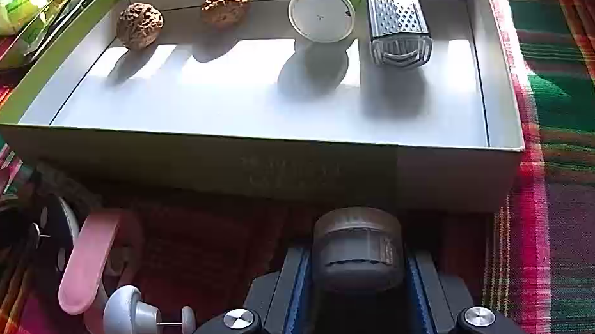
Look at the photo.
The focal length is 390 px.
> Which would a vertical shutter slit moving right-to-left across the frame expose last, the green spool or the white knob?
A. the white knob B. the green spool
A
> To push the white knob off the farther of the photo's left and right edges, which side of it do I poke, left or right?
A. right B. left
B
> With fake shallow focus locked on the nearest part of the scene, which of the green spool or the white knob would look crisper?
A. the green spool B. the white knob
B
